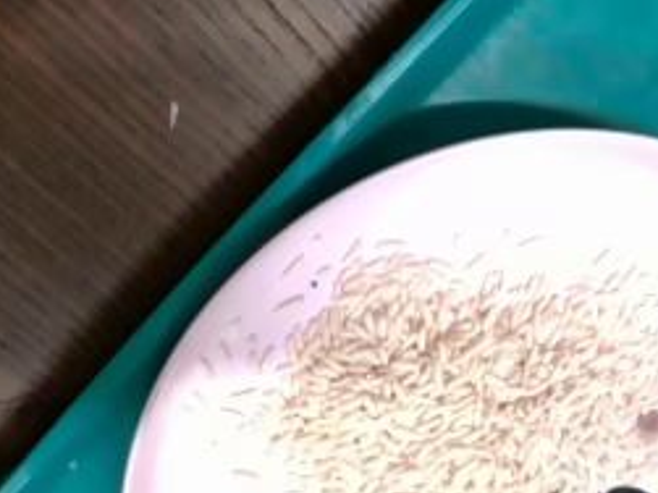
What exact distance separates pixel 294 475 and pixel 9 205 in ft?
0.316

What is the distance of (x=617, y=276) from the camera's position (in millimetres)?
217

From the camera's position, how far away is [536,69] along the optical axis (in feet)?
0.656

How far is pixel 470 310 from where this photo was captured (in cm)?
21.0

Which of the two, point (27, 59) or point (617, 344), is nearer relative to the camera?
point (27, 59)

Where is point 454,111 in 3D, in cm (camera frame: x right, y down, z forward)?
(2.7, -3.1, 19.8)

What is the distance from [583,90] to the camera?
0.671 feet

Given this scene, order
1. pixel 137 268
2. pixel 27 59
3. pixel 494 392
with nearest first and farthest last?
pixel 27 59 < pixel 137 268 < pixel 494 392

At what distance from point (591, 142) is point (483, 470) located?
0.284 ft

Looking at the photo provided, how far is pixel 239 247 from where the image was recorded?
0.184 meters

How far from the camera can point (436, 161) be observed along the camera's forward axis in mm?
181

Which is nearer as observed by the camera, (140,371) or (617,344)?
(140,371)

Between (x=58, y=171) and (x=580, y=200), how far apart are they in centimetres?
11.9

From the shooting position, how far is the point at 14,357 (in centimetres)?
19.6

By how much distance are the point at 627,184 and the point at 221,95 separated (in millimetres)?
94

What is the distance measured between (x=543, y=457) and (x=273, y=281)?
0.084 metres

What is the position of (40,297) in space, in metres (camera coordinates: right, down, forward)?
(-0.068, 0.012, 0.193)

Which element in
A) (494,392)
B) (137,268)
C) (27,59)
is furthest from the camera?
(494,392)

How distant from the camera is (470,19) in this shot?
186mm

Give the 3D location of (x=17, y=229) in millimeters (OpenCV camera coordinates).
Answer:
(-71, -4, 187)

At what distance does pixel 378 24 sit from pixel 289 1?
0.021m

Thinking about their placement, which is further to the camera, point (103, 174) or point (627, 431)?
point (627, 431)

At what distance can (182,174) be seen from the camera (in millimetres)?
192
